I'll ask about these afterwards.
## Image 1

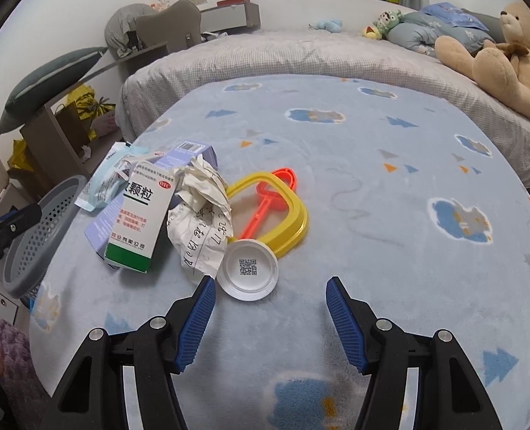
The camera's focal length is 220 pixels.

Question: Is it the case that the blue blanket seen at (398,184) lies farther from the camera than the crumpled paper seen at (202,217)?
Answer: Yes.

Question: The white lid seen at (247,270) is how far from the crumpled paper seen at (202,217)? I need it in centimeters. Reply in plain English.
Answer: Taking depth into account, the crumpled paper seen at (202,217) and the white lid seen at (247,270) are 4.6cm apart.

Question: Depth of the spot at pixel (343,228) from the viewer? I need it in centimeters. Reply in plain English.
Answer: The spot at pixel (343,228) lies at roughly 17.1cm from the camera.

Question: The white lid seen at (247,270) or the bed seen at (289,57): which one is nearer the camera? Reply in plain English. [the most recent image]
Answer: Depth-wise, of the white lid seen at (247,270) and the bed seen at (289,57), the nearer is the white lid.

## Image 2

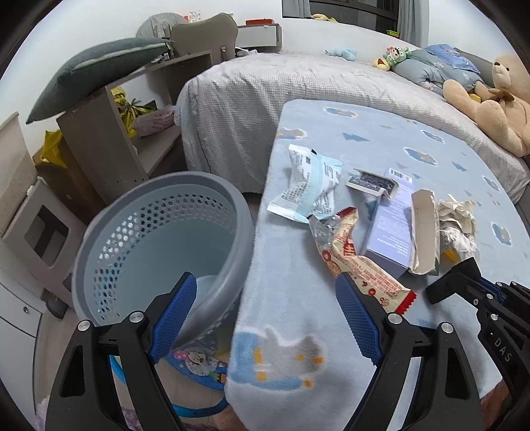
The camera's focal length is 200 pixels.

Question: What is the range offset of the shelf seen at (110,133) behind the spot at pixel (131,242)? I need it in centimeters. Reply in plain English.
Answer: Compared with the spot at pixel (131,242), the shelf seen at (110,133) is farther from the lens by 8.6cm.

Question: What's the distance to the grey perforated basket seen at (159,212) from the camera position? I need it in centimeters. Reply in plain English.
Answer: The depth of the grey perforated basket seen at (159,212) is 32.6cm.

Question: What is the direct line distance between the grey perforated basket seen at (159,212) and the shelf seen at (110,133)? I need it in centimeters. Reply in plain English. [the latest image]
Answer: The 3D distance between the grey perforated basket seen at (159,212) and the shelf seen at (110,133) comes to 34.3cm.

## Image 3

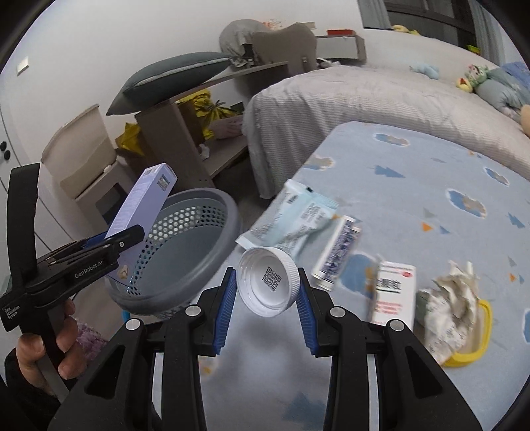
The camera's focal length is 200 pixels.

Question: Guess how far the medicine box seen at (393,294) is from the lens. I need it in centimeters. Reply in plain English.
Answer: The distance between the camera and the medicine box seen at (393,294) comes out to 13.9cm.

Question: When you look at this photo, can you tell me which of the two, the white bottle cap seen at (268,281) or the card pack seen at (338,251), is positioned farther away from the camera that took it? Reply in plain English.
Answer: Depth comparison of the white bottle cap seen at (268,281) and the card pack seen at (338,251): the farther is the card pack.

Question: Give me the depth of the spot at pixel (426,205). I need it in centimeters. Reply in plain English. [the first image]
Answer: Along the camera's viewing axis, the spot at pixel (426,205) is 17.7cm out.

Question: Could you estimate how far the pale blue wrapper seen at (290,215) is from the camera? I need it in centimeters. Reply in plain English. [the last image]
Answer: The pale blue wrapper seen at (290,215) sits 22.3cm from the camera.

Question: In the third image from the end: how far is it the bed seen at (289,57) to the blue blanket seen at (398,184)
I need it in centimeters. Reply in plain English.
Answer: The vector from the bed seen at (289,57) to the blue blanket seen at (398,184) has a length of 44.5cm.

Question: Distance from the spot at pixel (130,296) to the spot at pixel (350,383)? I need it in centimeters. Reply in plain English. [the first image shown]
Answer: A straight line from the spot at pixel (350,383) to the spot at pixel (130,296) would be 17.3cm long.

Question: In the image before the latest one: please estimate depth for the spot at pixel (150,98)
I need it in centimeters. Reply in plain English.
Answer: The estimated depth of the spot at pixel (150,98) from the camera is 123.7cm.

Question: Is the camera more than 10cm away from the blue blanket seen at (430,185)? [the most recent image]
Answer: Yes.

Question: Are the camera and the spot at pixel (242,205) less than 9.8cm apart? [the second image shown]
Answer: No.

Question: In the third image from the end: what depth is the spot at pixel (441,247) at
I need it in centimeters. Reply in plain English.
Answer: Relative to the camera, the spot at pixel (441,247) sits at a depth of 14.6cm.

